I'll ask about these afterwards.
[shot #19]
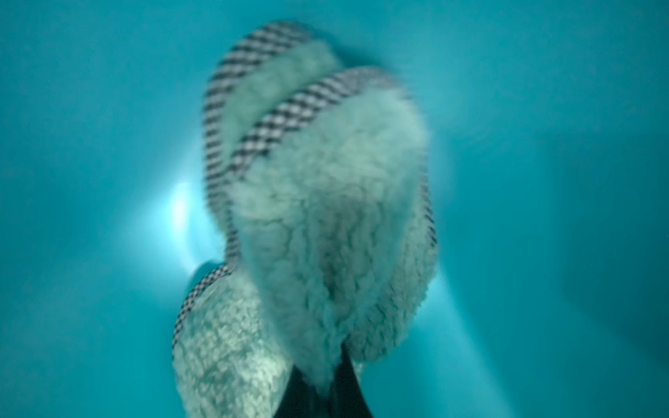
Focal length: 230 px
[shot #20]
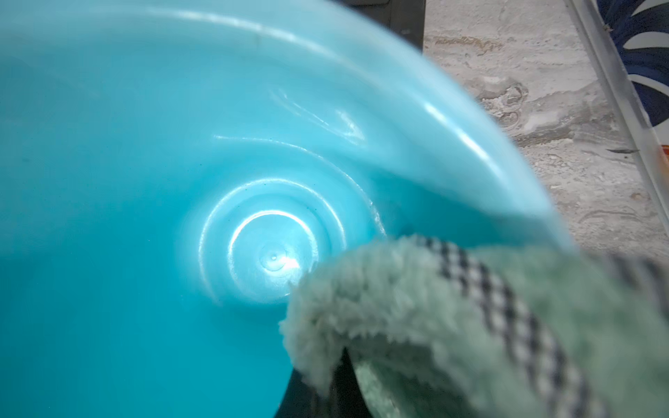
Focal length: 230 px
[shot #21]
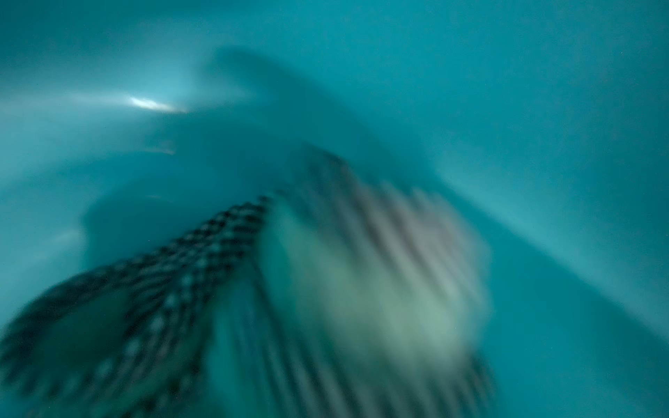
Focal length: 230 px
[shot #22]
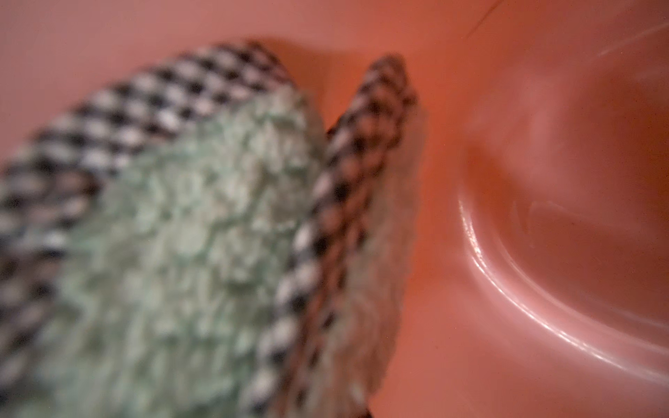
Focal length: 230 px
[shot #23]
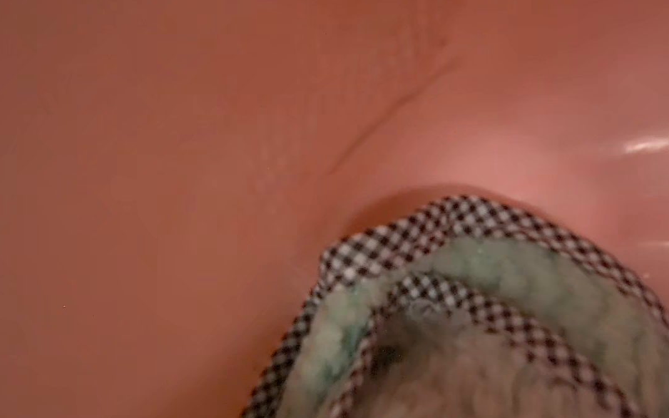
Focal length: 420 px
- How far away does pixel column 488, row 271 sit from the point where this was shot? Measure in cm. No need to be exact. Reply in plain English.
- 9 cm.
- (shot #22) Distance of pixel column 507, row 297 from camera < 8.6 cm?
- no
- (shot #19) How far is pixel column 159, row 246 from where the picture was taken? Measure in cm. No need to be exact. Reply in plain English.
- I'd estimate 12 cm.
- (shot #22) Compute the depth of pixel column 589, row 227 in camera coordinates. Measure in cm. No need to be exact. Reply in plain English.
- About 10 cm.
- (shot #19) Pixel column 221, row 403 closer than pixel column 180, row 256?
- yes
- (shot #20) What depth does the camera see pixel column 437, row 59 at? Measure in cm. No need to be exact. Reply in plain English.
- Approximately 28 cm.
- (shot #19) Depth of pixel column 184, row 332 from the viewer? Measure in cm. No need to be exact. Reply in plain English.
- Depth: 11 cm.
